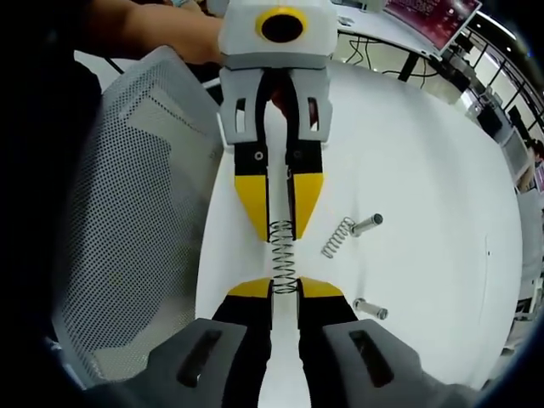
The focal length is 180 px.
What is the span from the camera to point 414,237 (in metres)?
0.198

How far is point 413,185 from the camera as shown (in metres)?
0.226

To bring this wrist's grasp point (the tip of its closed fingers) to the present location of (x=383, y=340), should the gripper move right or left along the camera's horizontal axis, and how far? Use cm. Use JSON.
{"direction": "right", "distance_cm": 3.2}

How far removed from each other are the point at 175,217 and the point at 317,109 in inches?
7.62

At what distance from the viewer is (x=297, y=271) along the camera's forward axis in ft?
0.616

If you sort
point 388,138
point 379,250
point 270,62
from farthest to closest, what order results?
1. point 388,138
2. point 379,250
3. point 270,62

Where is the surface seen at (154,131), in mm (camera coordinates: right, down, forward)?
(-139, -79, 155)

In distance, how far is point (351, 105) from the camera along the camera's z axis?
0.281 meters

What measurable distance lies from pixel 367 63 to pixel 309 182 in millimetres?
1072

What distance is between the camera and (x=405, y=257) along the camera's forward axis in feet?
0.621

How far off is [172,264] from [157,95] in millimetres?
204

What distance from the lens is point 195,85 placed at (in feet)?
0.622

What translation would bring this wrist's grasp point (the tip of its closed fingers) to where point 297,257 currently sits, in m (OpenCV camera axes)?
(0.016, 0.000, 0.068)

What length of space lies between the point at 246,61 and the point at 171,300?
0.836 feet

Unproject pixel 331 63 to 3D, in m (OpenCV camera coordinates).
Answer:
(0.133, -0.351, 0.343)

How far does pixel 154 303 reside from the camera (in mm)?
148

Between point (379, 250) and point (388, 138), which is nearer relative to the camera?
point (379, 250)

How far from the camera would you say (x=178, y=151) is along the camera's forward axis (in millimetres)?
194

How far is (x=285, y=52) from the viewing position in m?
0.081

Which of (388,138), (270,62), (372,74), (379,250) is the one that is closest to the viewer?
(270,62)

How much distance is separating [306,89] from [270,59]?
3.3cm

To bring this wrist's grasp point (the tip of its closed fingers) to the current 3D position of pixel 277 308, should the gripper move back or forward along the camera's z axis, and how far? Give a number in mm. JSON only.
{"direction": "forward", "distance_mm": 48}

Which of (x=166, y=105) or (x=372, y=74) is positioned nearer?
(x=166, y=105)

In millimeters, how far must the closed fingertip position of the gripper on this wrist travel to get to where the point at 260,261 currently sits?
71

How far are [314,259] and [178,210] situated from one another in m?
0.172

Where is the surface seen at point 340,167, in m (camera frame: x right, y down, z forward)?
(0.084, -0.047, 0.234)
